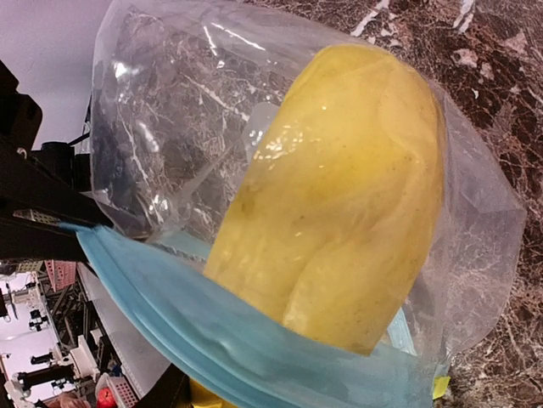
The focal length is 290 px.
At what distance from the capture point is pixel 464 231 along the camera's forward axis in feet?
0.473

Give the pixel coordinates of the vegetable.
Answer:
[339,221]

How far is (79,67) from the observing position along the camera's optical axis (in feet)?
1.501

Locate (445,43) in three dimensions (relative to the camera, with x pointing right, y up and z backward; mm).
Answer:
(110, 97, -134)

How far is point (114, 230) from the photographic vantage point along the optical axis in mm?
65

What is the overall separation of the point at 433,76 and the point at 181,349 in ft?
0.602

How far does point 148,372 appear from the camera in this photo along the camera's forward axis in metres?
0.496

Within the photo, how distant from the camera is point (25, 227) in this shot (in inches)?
2.15

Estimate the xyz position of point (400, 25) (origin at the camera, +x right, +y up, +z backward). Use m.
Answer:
(0.089, 0.116, -0.149)

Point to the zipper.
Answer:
(204, 331)

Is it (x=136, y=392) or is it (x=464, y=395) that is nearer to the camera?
(x=464, y=395)

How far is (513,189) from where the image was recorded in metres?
0.122

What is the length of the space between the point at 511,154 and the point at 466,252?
0.064 meters

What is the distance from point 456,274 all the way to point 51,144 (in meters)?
0.488

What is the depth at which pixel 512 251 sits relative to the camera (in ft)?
0.408

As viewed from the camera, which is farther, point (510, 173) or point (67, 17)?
point (67, 17)

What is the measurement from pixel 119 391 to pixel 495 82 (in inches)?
36.08

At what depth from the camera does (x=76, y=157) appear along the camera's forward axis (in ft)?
1.244

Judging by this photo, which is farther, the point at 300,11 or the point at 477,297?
the point at 300,11
